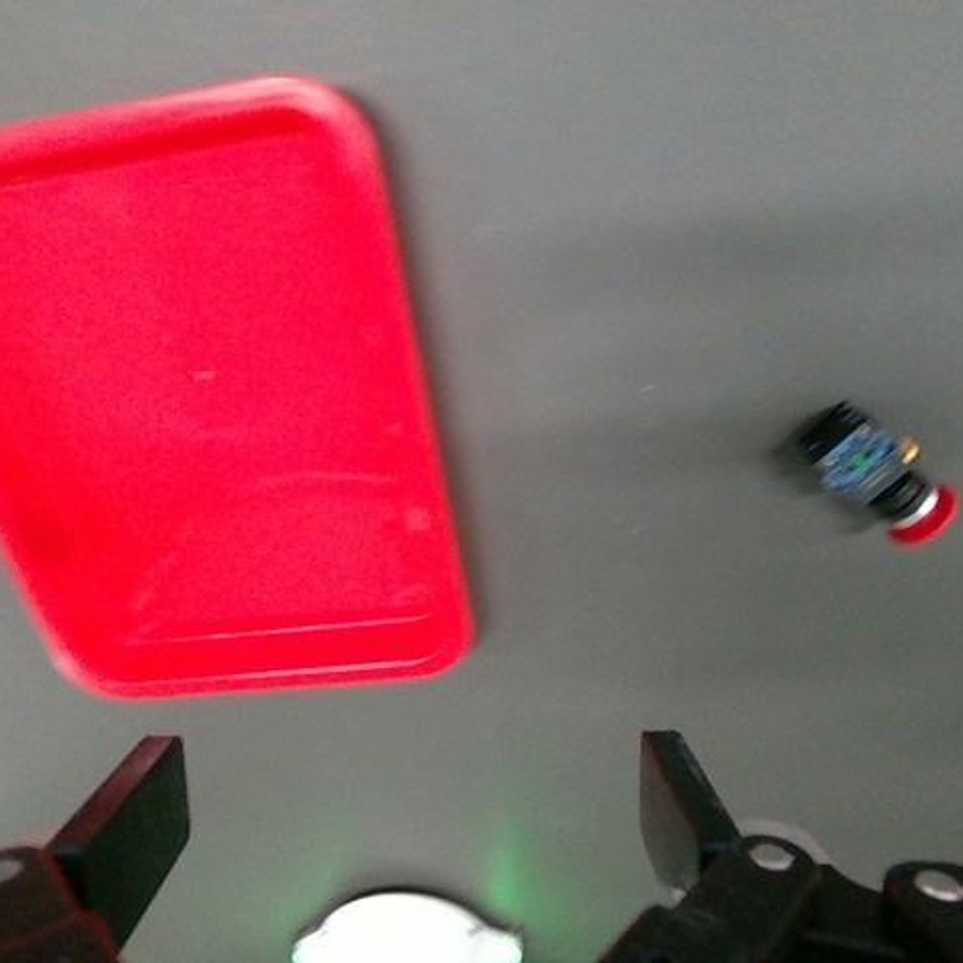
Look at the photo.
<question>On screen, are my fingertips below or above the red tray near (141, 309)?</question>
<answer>The fingertips appear below the red tray near (141, 309) in the picture.</answer>
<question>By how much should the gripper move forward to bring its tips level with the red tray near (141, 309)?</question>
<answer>Approximately 256 mm.</answer>
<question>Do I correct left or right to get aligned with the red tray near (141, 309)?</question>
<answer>I'd say left.</answer>
